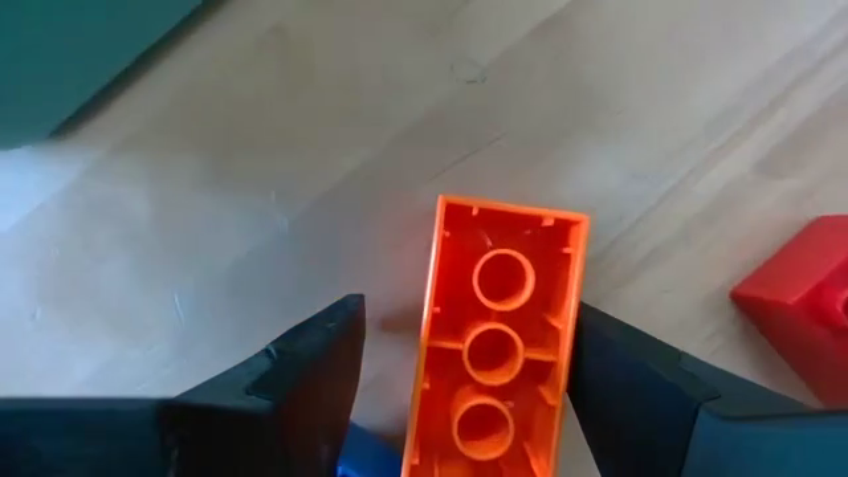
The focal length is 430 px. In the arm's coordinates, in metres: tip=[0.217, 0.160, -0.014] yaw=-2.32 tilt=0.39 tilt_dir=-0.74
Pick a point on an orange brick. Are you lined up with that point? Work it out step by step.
Orange brick: at (497, 345)
Spot straight below the gripper: (466, 317)
Offset right in the image ≈ 0.005 m
Offset up in the image ≈ -0.004 m
Image right, in the arm's axes = (cos(yaw), sin(yaw)) = (cos(-2.32), sin(-2.32)) = (-0.681, -0.732)
Image up, in the arm's axes = (-sin(yaw), cos(yaw)) = (0.732, -0.681)
Move = offset right * image right + offset up * image up = 0.005 * (-0.681, -0.732) + (-0.004) * (0.732, -0.681) = (-0.006, -0.001) m
Target = tip + move = (0.217, 0.160) + (-0.006, -0.001) = (0.211, 0.159) m
Length of the move = sqrt((-0.006)^2 + (-0.001)^2) = 0.006 m
Lined up (within 0.02 m)? 0.006 < 0.02, so yes
